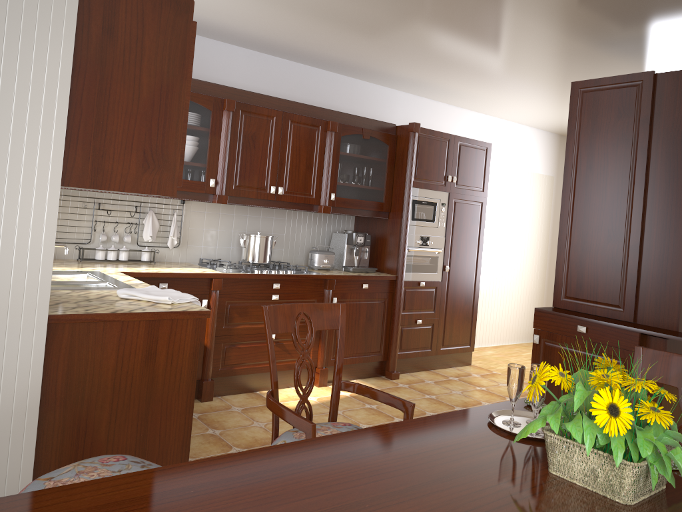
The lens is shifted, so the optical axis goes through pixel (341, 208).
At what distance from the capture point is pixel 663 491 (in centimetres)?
116

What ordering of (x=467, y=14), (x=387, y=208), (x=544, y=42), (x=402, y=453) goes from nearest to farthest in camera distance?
(x=402, y=453) → (x=467, y=14) → (x=544, y=42) → (x=387, y=208)

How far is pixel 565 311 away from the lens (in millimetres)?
3510

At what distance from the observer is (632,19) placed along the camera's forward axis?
319 cm

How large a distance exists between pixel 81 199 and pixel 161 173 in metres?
1.82

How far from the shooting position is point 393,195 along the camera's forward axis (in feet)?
15.7

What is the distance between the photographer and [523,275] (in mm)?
6686

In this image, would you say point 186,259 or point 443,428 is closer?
point 443,428

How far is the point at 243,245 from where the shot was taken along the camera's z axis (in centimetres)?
419

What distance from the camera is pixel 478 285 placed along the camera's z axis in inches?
210

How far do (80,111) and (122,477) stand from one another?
1.44 m

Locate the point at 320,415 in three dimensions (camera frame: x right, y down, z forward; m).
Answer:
(-0.13, 1.28, 3.65)

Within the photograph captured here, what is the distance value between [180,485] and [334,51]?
3694mm

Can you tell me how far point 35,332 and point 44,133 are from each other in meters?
0.65

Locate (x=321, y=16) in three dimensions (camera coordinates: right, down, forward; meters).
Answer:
(-0.12, -1.17, 3.59)

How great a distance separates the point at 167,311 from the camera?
7.47ft

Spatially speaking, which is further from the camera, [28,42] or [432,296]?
[432,296]

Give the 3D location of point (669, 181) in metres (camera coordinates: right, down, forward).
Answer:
(1.77, -0.15, 3.17)

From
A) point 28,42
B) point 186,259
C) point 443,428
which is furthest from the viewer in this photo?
point 186,259

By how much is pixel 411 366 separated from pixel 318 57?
2613 mm

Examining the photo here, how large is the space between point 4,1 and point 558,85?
406cm

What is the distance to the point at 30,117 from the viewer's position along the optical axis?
1.85 metres
